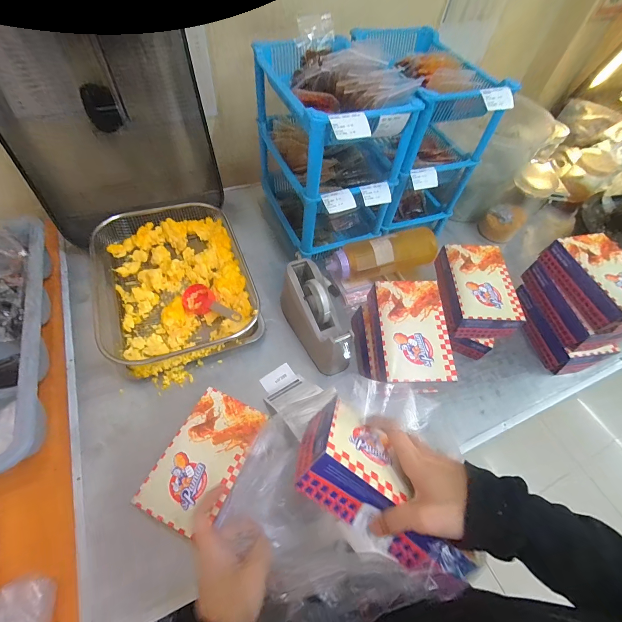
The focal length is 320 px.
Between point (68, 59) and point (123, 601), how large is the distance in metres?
0.89

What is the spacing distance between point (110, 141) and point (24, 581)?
2.591 ft

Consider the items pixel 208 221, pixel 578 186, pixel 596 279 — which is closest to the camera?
pixel 596 279

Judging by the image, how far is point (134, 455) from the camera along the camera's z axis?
506 millimetres

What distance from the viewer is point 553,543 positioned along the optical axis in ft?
0.88

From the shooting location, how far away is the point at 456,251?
629mm

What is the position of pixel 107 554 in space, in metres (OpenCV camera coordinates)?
(-0.274, 0.327, 0.434)

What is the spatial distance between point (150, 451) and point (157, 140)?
678mm

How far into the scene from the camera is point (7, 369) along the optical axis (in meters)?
0.55

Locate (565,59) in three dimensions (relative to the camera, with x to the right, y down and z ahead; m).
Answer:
(0.836, -0.827, 1.059)

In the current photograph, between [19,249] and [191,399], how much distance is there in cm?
44.1

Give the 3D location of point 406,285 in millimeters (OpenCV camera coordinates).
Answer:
(164, -44, 553)

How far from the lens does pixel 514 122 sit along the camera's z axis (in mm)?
812

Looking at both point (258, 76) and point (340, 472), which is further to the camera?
point (258, 76)

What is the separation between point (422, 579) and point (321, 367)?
342 millimetres

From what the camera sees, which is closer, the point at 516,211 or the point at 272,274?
the point at 272,274

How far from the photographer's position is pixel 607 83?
3.500 ft

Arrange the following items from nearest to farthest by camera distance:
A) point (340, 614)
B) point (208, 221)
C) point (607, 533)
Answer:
point (607, 533), point (340, 614), point (208, 221)

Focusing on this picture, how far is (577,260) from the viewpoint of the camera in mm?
576

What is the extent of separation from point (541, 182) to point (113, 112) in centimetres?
96.0

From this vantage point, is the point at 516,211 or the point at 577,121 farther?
the point at 577,121

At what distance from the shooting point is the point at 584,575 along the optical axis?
0.838ft

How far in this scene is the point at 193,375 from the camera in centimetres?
57.3
